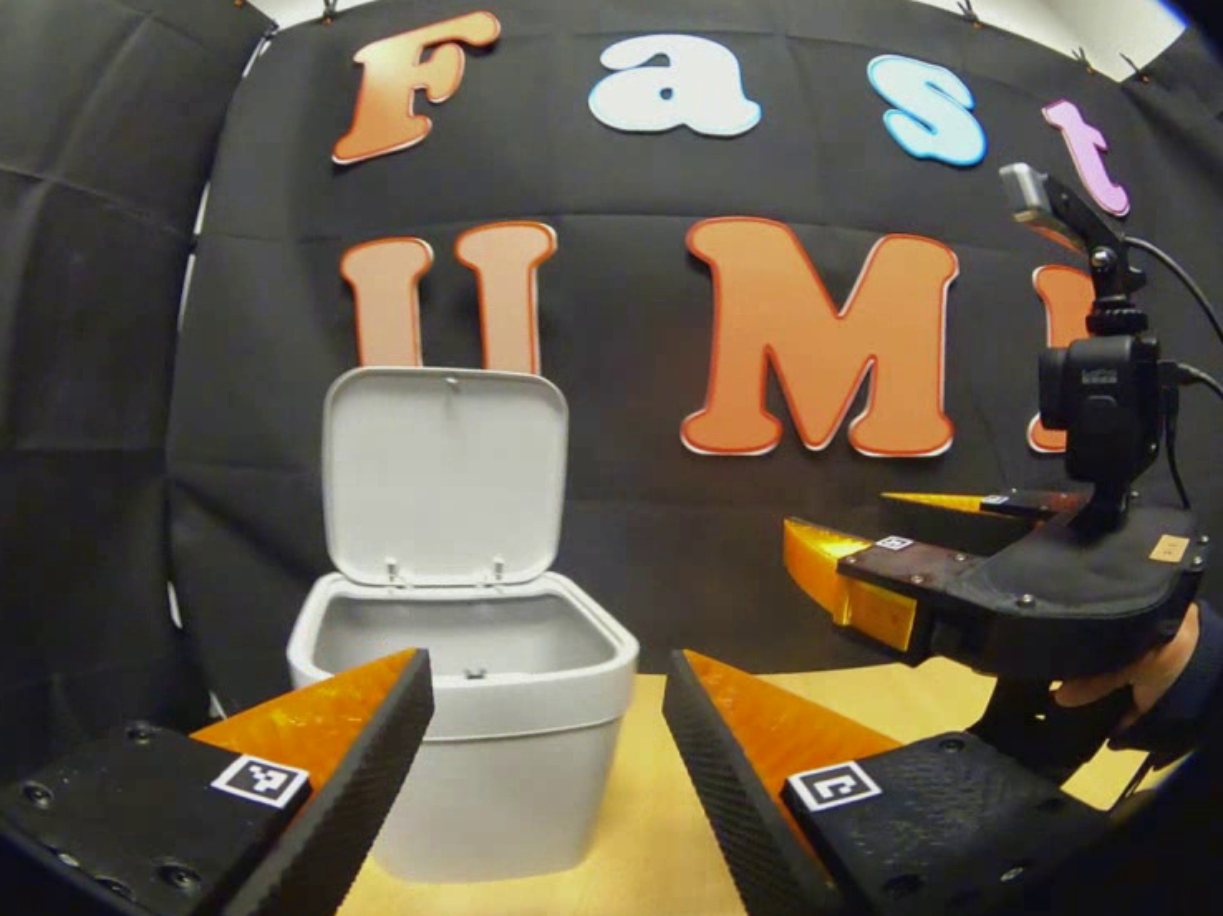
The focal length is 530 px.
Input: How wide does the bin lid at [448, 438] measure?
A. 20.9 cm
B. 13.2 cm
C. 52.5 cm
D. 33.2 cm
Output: A
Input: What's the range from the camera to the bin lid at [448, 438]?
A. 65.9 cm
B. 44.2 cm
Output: B
